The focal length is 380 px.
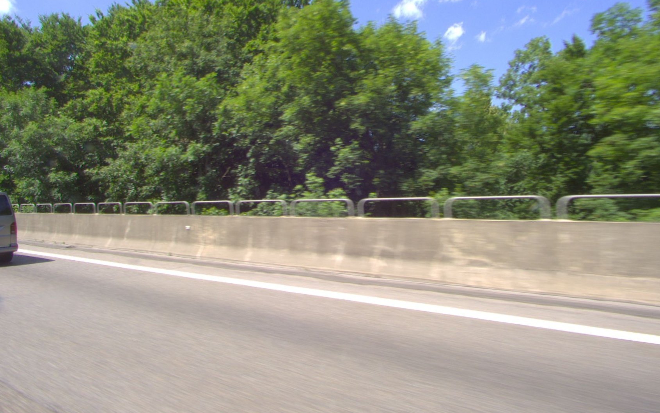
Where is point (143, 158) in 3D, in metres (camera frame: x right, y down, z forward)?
(-9.38, -2.34, 19.12)

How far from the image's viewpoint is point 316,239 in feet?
29.1

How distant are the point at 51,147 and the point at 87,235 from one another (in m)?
17.3

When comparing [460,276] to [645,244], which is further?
[460,276]

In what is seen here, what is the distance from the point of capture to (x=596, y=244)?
612 cm

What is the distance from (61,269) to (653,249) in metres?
12.0

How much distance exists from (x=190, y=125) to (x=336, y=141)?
11.3m

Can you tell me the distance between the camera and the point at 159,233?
1219cm

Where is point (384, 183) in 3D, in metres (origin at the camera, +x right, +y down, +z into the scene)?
(2.28, -0.92, 16.20)

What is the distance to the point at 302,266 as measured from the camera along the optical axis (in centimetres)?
890

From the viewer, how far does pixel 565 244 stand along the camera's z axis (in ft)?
20.8

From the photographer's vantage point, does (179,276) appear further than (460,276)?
Yes

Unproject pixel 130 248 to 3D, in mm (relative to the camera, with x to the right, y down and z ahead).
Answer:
(-6675, 1351, 12742)

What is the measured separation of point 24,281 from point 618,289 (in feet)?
35.5

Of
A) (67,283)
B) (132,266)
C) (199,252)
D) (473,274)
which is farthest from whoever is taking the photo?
(199,252)

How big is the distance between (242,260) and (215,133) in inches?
388

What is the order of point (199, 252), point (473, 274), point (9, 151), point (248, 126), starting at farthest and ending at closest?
point (9, 151) > point (248, 126) > point (199, 252) > point (473, 274)

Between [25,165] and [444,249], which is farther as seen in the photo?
[25,165]

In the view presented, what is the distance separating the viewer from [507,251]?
22.1 feet

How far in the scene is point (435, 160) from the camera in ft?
48.0

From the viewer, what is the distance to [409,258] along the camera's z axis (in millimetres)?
7688

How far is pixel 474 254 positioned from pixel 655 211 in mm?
6036

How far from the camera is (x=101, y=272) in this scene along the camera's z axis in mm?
8879
